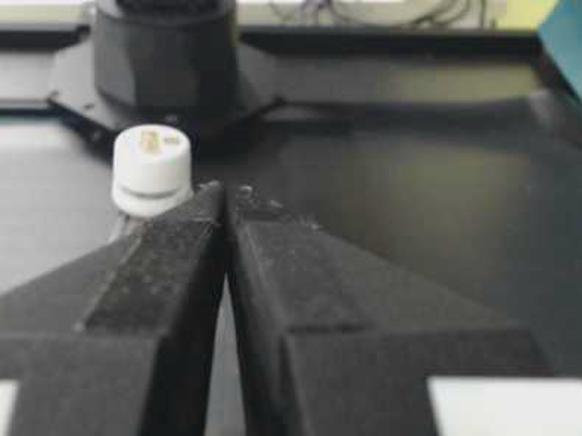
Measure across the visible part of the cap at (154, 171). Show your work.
Physical size ≈ 3.2 cm
Opposite edges: (112, 171), (190, 171)
Size in pixels = 190 - 112 = 78 px
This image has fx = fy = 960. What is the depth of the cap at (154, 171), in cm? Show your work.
Depth = focal length × physical size / size in pixels = 960 × 3.2 / 78 = 39.4 cm
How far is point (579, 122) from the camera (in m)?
0.85
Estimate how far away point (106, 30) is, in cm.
79.3
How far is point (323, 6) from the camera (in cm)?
108.9
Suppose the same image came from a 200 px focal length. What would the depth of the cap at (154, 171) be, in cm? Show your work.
Depth = focal length × physical size / size in pixels = 200 × 3.2 / 78 = 8.2 cm
